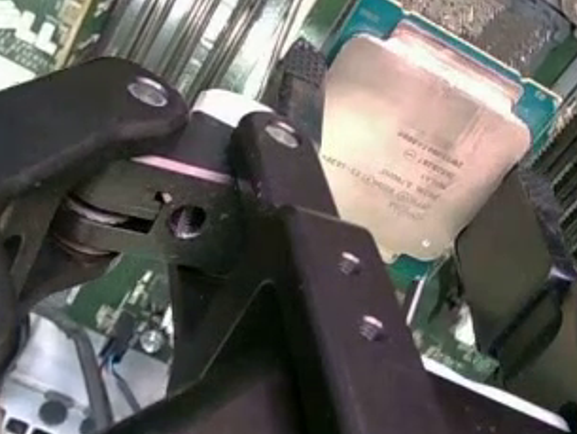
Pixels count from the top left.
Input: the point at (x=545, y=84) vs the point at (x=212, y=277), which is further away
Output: The farther one is the point at (x=545, y=84).
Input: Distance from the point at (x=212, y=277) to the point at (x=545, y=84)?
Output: roughly 12.6 centimetres
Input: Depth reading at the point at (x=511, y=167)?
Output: 14.8 centimetres, roughly.
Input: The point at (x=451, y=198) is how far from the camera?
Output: Approximately 15.1 centimetres.
